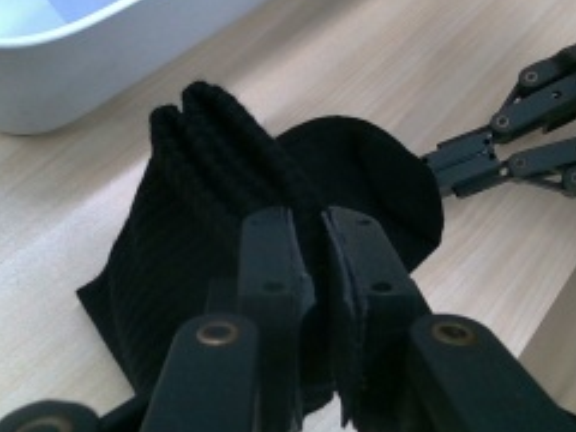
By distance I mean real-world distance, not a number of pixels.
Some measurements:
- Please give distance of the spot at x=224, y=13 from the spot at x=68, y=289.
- I get 0.125 m.
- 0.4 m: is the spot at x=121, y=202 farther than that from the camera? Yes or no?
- No.
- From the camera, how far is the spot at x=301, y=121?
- It's 0.243 m away.
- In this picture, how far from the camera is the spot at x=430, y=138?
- It's roughly 0.270 m from the lens.
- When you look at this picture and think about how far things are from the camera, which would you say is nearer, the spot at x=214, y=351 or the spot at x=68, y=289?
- Should be the spot at x=214, y=351.
